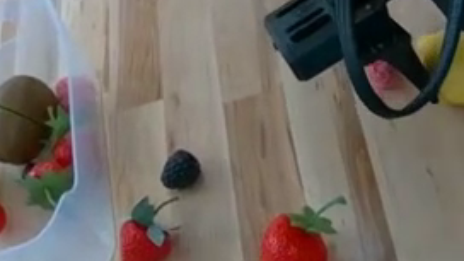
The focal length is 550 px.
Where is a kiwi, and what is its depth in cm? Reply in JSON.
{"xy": [17, 116], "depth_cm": 38.2}
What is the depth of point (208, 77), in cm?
39.4
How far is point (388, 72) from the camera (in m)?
0.34
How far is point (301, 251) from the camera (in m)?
0.29
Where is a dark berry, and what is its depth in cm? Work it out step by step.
Location: (179, 168)
Edge pixels: (173, 190), (191, 153)
Size in the image = √((191 - 173)² + (190 - 153)²) = 41 px
True size ≈ 2.6 cm
Depth = focal length × true size / size in the image = 550 × 2.6 / 41 = 34.9 cm
